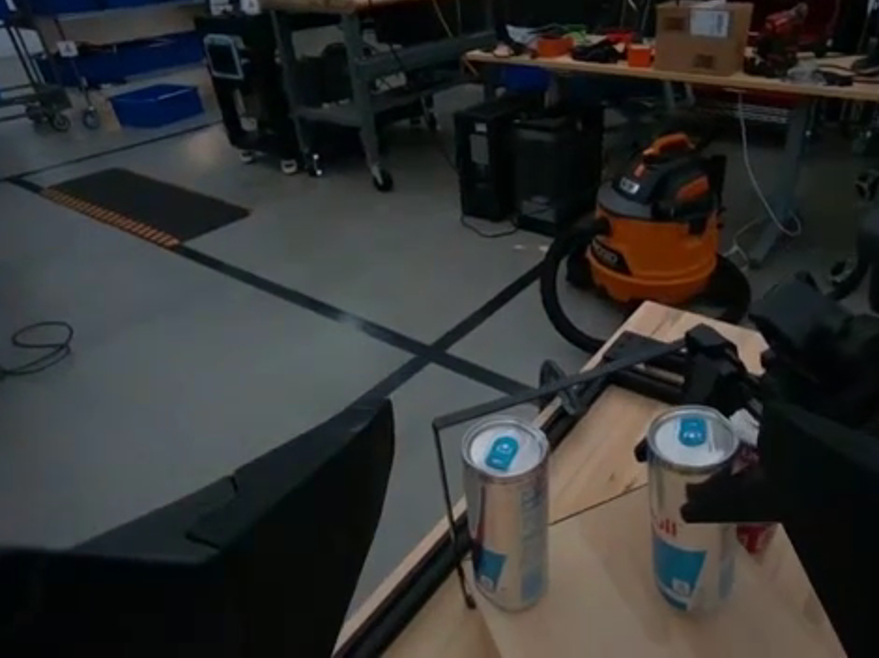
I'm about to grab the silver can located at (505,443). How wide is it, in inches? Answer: ~1.9 inches
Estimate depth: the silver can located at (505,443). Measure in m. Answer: ~0.370 metres
